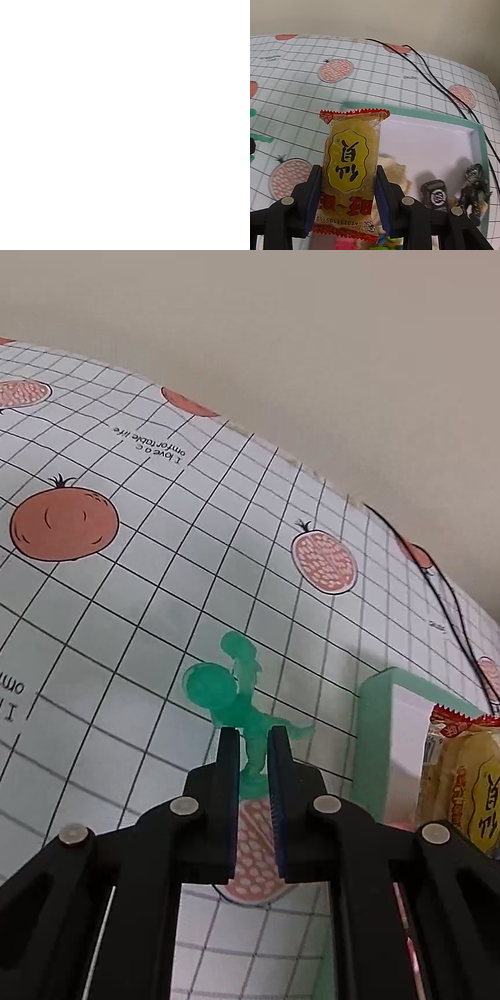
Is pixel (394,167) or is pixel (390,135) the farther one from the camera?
pixel (390,135)
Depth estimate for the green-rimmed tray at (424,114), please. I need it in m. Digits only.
0.251
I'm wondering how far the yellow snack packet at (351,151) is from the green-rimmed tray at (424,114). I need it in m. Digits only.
0.171
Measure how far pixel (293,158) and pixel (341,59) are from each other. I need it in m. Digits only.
0.224
